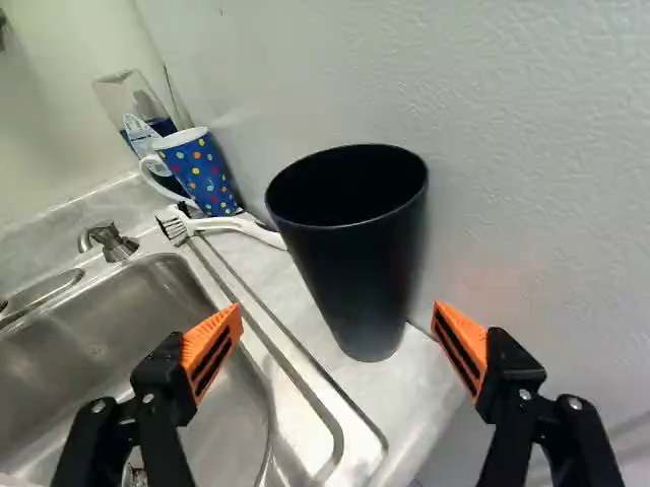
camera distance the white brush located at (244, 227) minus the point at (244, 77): 150 millimeters
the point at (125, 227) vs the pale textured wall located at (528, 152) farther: the point at (125, 227)
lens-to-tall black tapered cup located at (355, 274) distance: 127 millimeters
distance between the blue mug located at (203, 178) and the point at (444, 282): 396 millimeters
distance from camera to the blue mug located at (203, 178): 397 millimeters
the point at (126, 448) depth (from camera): 101 millimeters
